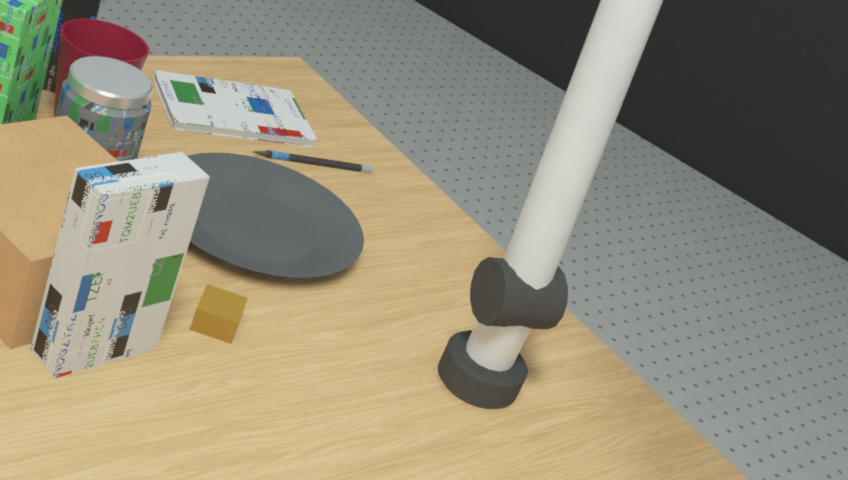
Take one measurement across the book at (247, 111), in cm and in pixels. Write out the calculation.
Actual size ≈ 17.5 cm
Edges: (161, 99), (306, 120)
Apparent size = √((306 − 161)² + (120 − 99)²) = 147 px
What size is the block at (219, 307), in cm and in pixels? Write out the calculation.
Actual size ≈ 4.5 cm
Edges: (210, 336), (226, 290)
Apparent size = √((226 − 210)² + (336 − 290)²) = 49 px
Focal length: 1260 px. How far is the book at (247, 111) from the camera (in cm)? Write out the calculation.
Depth = focal length × actual size / apparent size = 1260 × 17.5 / 147 = 150.0 cm
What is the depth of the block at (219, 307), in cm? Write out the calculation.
Depth = focal length × actual size / apparent size = 1260 × 4.5 / 49 = 115.7 cm
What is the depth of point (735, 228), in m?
3.731
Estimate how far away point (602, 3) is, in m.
1.013
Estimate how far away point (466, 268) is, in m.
1.350
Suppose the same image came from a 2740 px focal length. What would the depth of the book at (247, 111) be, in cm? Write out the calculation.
Depth = focal length × actual size / apparent size = 2740 × 17.5 / 147 = 326.2 cm
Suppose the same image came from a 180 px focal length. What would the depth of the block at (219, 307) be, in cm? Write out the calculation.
Depth = focal length × actual size / apparent size = 180 × 4.5 / 49 = 16.5 cm
